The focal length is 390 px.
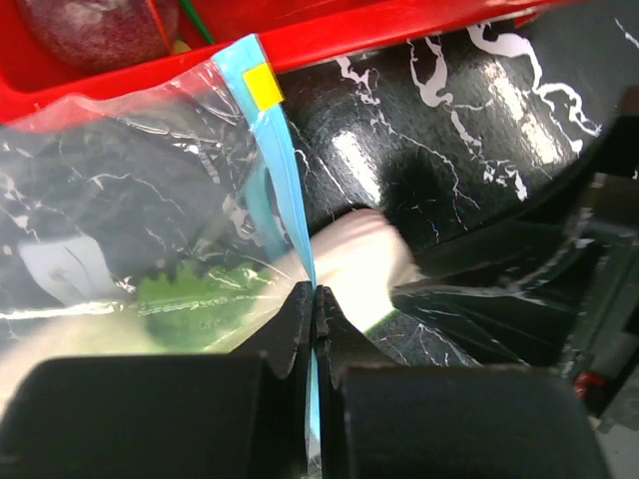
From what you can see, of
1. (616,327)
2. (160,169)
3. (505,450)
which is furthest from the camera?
(160,169)

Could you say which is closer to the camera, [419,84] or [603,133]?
[603,133]

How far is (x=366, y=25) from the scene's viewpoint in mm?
136

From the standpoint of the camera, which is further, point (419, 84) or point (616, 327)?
point (419, 84)

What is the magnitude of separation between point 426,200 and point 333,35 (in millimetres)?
121

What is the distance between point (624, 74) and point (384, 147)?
0.141 metres

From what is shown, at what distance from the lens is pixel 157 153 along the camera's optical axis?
210mm

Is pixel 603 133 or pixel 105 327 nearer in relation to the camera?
pixel 603 133

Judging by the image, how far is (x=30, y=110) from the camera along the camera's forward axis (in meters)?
0.139

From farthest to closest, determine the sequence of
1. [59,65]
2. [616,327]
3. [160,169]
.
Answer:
[160,169], [59,65], [616,327]

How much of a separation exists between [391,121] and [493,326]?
0.411 feet

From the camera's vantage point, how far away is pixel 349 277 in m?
0.211

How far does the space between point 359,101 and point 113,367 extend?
20.7cm

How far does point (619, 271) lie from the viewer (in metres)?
0.091

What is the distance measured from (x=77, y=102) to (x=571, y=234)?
6.46 inches

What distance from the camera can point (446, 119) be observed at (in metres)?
0.221

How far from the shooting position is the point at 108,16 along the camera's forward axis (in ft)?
0.457

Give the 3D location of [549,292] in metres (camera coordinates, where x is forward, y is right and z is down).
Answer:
(0.118, 0.070, 0.015)

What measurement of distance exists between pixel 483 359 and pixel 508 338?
0.024 meters

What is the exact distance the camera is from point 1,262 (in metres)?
0.226

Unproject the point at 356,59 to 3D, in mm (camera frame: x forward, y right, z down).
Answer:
(211, 20, -100)

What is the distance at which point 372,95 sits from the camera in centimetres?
21.6

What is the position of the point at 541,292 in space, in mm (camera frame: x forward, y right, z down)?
(120, 69, 16)
